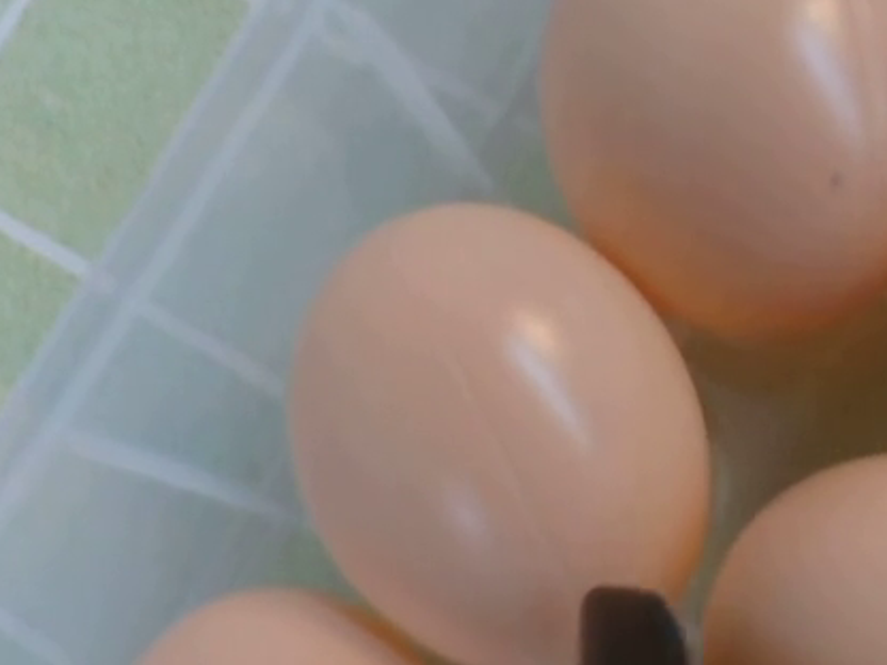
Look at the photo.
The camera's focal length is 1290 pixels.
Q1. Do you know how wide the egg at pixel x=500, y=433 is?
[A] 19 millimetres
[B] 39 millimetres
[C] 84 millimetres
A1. B

